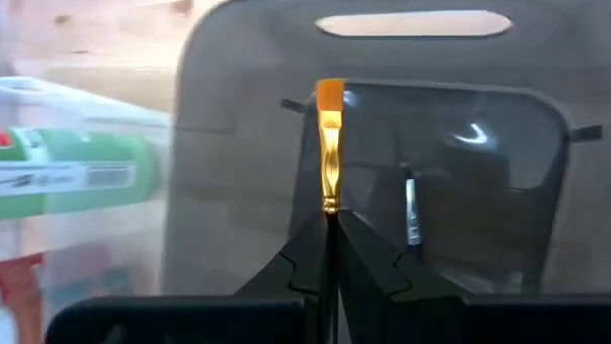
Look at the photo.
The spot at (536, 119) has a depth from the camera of 14 centimeters.
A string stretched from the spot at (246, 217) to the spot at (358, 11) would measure 13 centimeters.
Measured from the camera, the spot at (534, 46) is 14 centimeters away.
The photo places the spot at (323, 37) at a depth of 18 centimeters.
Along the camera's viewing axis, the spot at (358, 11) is 17 centimeters out.
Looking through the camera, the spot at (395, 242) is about 17 centimeters away.
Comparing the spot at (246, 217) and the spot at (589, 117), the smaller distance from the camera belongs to the spot at (589, 117).
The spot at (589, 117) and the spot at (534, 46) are 4 centimeters apart.
